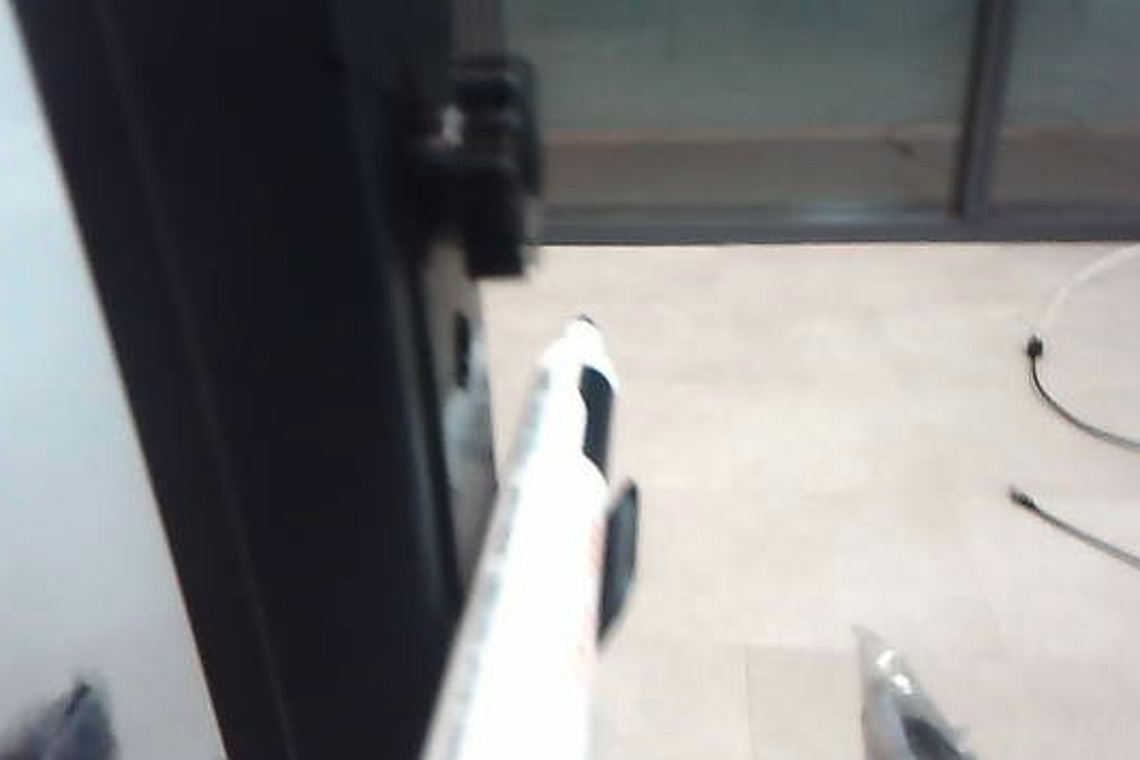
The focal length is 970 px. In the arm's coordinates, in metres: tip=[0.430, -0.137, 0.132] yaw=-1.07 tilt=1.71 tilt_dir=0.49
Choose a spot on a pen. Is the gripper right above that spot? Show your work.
Pen: pixel (529, 600)
Where the gripper would land: (481, 696)
Gap right in the image ~ 0.004 m
Gap up in the image ~ 0.011 m
Image right, in the arm's axes = (cos(yaw), sin(yaw)) = (cos(-1.07), sin(-1.07)) = (0.480, -0.877)
Image up, in the arm's axes = (-sin(yaw), cos(yaw)) = (0.877, 0.480)
Move = gap right * image right + gap up * image up = 0.004 * (0.480, -0.877) + 0.011 * (0.877, 0.480) = (0.012, 0.002) m
New position = tip + move = (0.430, -0.137) + (0.012, 0.002) = (0.442, -0.135) m
Distance to move = sqrt(0.012**2 + 0.002**2) = 0.012 m
Lined up (within 0.02 m)? 0.012 < 0.02, so yes
